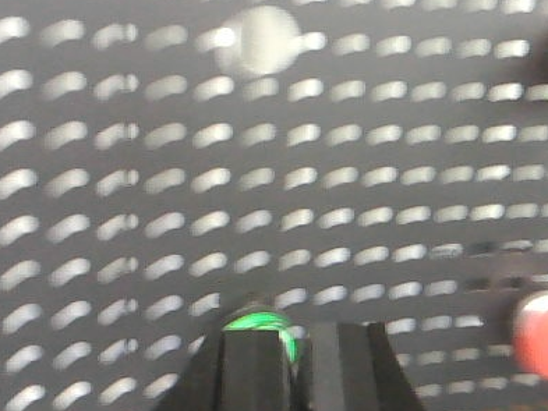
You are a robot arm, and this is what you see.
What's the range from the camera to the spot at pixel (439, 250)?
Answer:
10.7 inches.
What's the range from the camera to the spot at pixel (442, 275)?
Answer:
10.8 inches.
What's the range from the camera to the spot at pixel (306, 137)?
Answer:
9.5 inches.
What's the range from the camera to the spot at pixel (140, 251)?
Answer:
9.4 inches.
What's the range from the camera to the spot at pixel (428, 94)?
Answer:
9.8 inches.
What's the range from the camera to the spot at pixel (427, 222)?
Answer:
10.5 inches.
